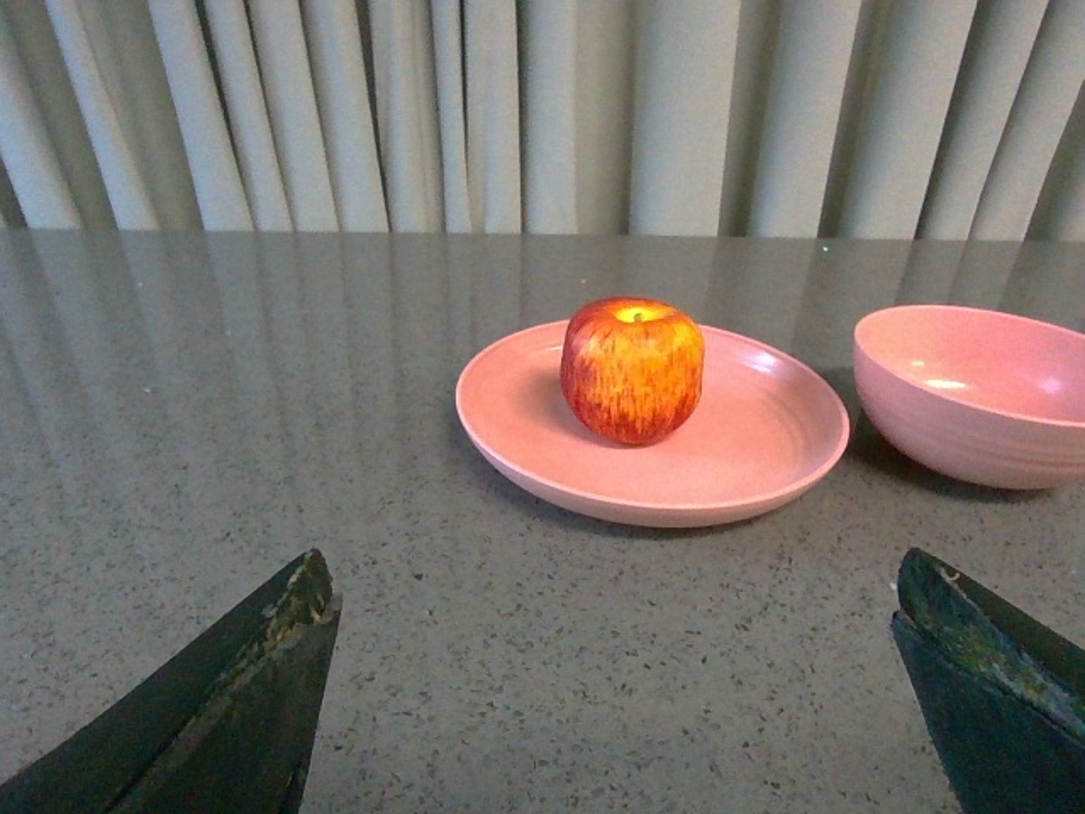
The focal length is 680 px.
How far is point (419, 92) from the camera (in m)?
0.645
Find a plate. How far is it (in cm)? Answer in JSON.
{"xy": [765, 458], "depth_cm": 32.9}
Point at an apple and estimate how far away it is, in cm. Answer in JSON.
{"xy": [633, 368], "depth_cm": 30.6}
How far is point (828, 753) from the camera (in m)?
0.200
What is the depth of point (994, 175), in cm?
69.2
